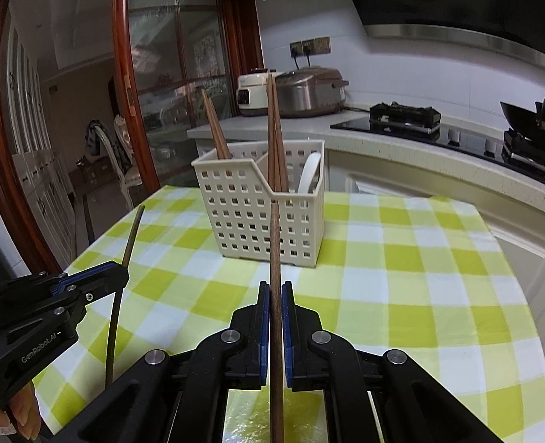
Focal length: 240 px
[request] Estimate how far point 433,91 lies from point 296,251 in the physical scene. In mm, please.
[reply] 973 millimeters.
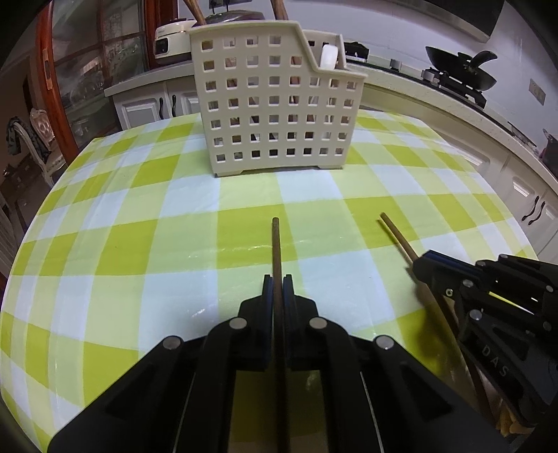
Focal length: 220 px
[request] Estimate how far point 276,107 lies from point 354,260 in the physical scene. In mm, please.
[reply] 138 millimeters.
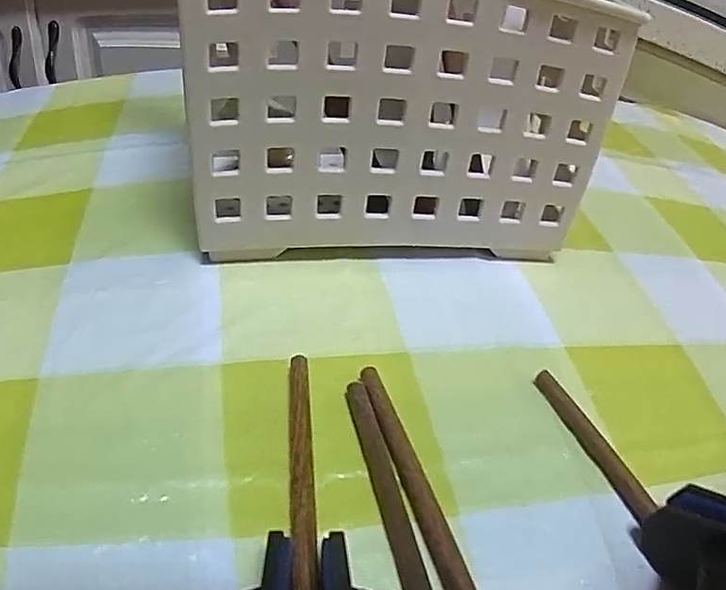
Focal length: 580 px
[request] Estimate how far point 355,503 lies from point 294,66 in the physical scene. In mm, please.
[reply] 123 millimeters.
